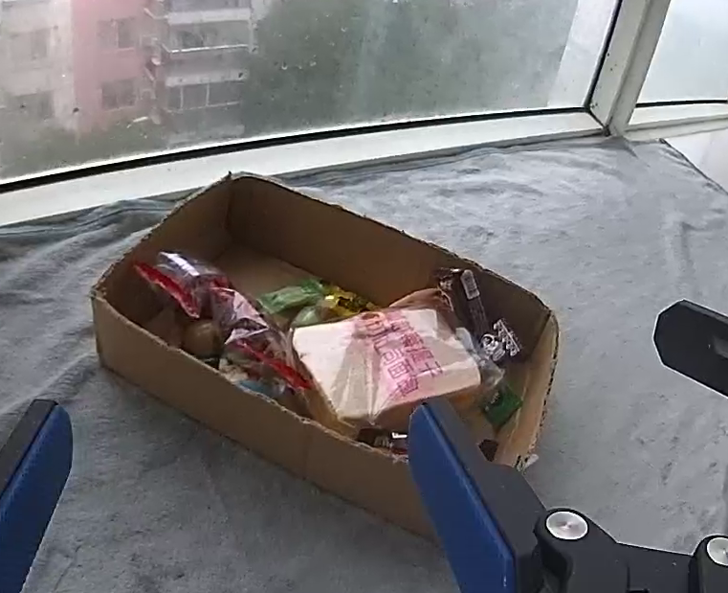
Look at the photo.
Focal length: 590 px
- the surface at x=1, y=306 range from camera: 13.9 in.
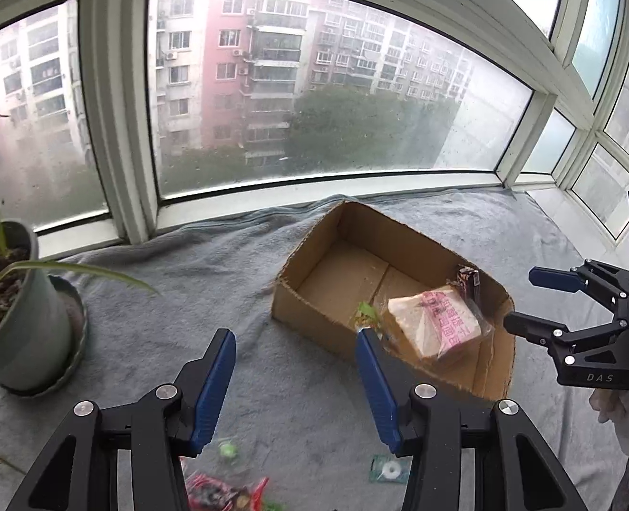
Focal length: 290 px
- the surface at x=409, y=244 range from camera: 14.0 in.
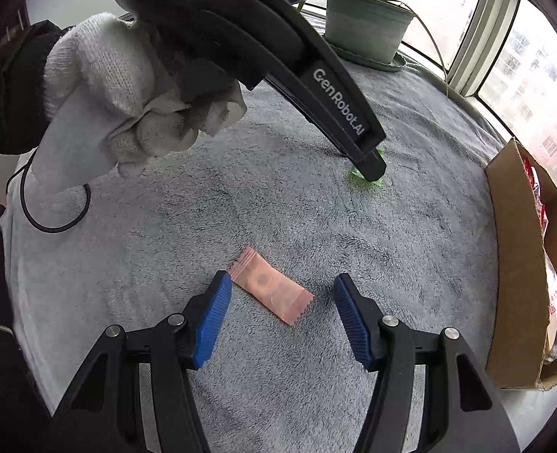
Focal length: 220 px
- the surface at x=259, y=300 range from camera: 4.7 in.
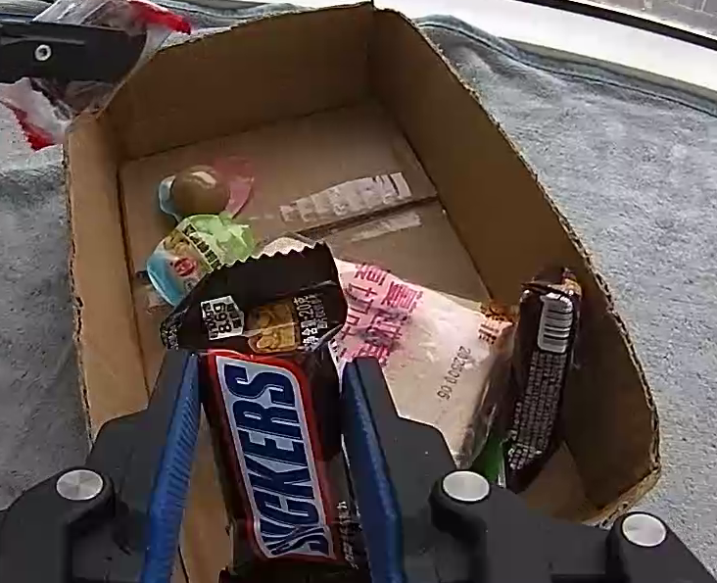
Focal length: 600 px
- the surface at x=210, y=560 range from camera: 7.9 in.
